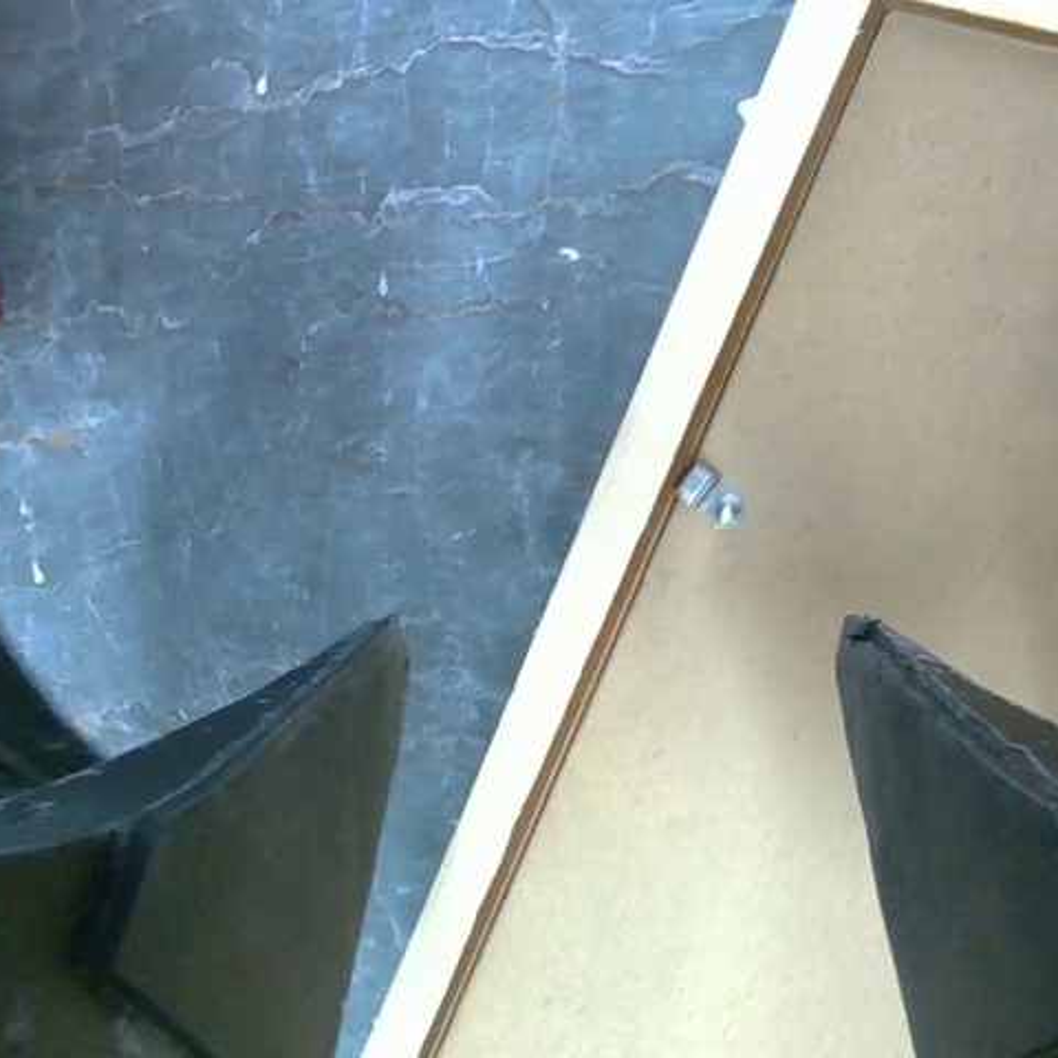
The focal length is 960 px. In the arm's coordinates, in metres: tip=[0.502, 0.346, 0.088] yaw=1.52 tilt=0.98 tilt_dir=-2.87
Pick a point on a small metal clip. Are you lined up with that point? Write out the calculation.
Small metal clip: at (702, 490)
Where the gripper would land if lowered vertically: (755, 614)
Offset right in the image ≈ -0.011 m
Offset up in the image ≈ 0.027 m
Image right, in the arm's axes = (cos(yaw), sin(yaw)) = (cos(1.52), sin(1.52)) = (0.051, 0.999)
Image up, in the arm's axes = (-sin(yaw), cos(yaw)) = (-0.999, 0.051)
Move = offset right · image right + offset up · image up = -0.011 · (0.051, 0.999) + 0.027 · (-0.999, 0.051) = (-0.028, -0.010) m
New position = tip + move = (0.502, 0.346) + (-0.028, -0.010) = (0.474, 0.336) m
Length of the move = √((-0.028)² + (-0.010)²) = 0.030 m
Lined up (within 0.02 m)? 0.030 ≥ 0.02, so no
